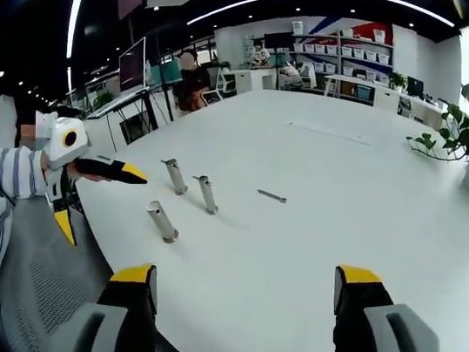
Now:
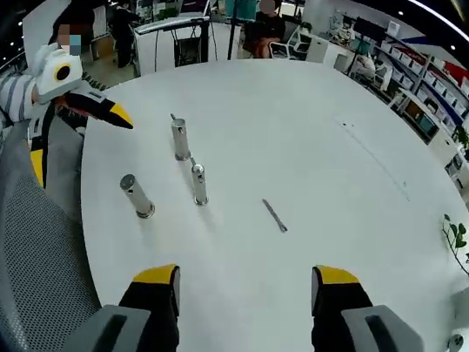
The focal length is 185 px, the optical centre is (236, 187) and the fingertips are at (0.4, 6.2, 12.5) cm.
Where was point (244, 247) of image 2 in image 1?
[262, 224]
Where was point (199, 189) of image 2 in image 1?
[208, 196]
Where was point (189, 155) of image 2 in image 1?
[186, 188]
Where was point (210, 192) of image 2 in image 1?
[216, 199]
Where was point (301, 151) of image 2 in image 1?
[268, 152]
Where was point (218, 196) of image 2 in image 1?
[225, 201]
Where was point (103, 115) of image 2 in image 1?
[115, 175]
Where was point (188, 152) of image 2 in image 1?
[185, 186]
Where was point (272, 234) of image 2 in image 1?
[277, 210]
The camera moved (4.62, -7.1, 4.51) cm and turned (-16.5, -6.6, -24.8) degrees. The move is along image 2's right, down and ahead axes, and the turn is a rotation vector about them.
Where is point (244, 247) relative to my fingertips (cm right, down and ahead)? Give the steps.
Match in image 1: (262, 224)
Lens distortion: small
With the camera's turn undone = (262, 224) rotated by (16.5, 6.6, 24.8) degrees = (276, 184)
Disparity in y = 184 − 247 = -63 px
Pixels from centre = 184 − 187 = -3 px
Depth = (focal length × move down − pixels from centre × move ahead) ÷ disparity = (185 × (-7.1) − (-3) × 4.51) ÷ (-63) = (-1313.5 − (-13.53)) ÷ (-63) = -1299.97 ÷ (-63) = 20.6 cm
Right of the camera ≈ 0.9 cm
Down from the camera ≈ 6.9 cm
From the fingertips = (right, down, depth) − fingertips = (0.9, 6.9, 20.6) − (0.4, 6.2, 12.5) = (0.5, 0.7, 8.1) cm
Is that point where the fingertips would close? no
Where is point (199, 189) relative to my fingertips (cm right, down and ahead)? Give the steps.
Match in image 1: (208, 196)
Lens distortion: small
With the camera's turn undone = (208, 196) rotated by (16.5, 6.6, 24.8) degrees = (239, 135)
Disparity in y = 135 − 189 = -54 px
Pixels from centre = 135 − 187 = -52 px
Depth = (focal length × move down − pixels from centre × move ahead) ÷ disparity = (185 × (-7.1) − (-52) × 4.51) ÷ (-54) = (-1313.5 − (-234.52)) ÷ (-54) = -1078.98 ÷ (-54) = 20.0 cm
Right of the camera = (x − centre x) × depth ÷ focal length = (199 − 236) × 20.0 ÷ 185 = -4.0 cm
Down from the camera = (y − centre y) × depth ÷ focal length = (189 − 187) × 20.0 ÷ 185 = 0.2 cm
From the fingertips = (right, down, depth) − fingertips = (-4.0, 0.2, 20.0) − (0.4, 6.2, 12.5) = (-4.4, -6.0, 7.5) cm
Is that point where the fingertips would close? no
